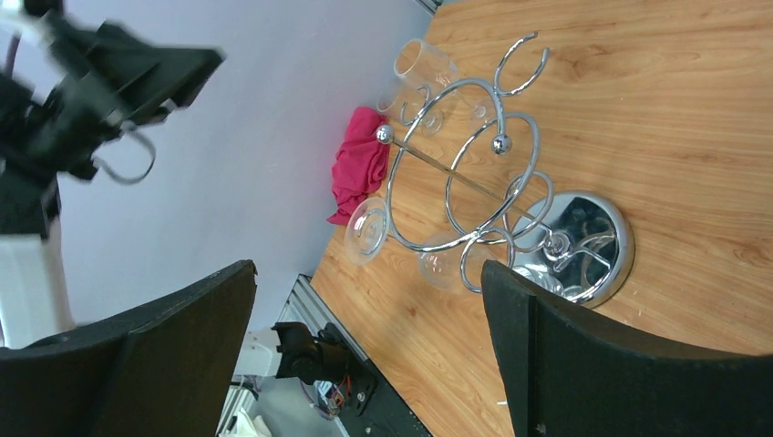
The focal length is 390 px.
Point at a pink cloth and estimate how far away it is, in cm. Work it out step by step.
Position in the image: (363, 154)
Opposite edges: (345, 224), (374, 110)
Apparent size = √((374 - 345)² + (224 - 110)²) = 118 px
Physical size ≈ 26.0 cm
Depth = focal length · physical size / apparent size = 390 · 26.0 / 118 = 85.9 cm
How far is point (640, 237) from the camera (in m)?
0.41
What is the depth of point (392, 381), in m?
0.62
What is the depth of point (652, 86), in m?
0.45
